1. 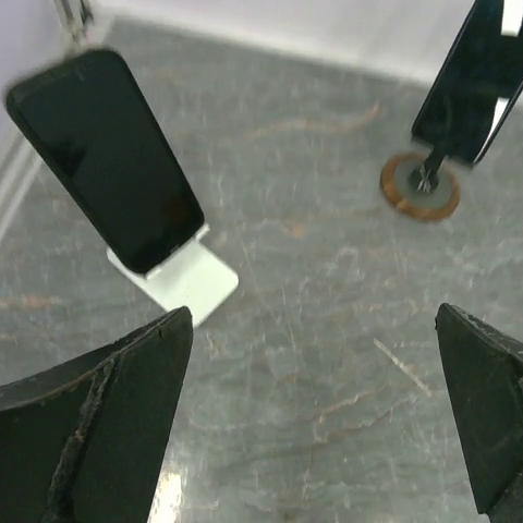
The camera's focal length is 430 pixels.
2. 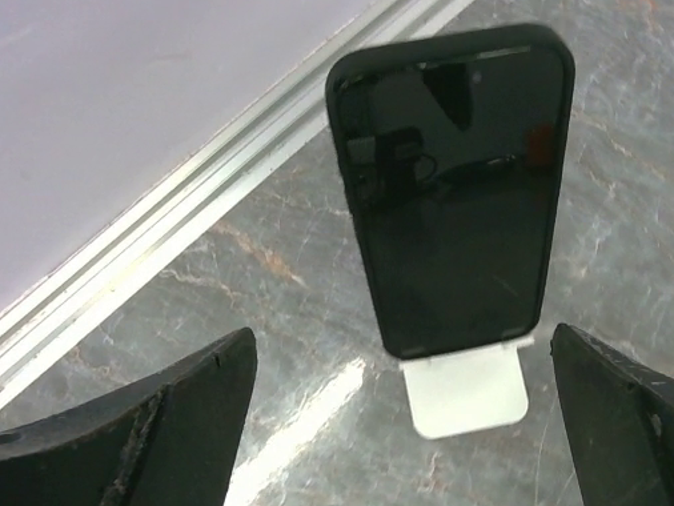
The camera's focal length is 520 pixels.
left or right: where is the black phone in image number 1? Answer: Left
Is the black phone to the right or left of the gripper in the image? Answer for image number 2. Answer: Right
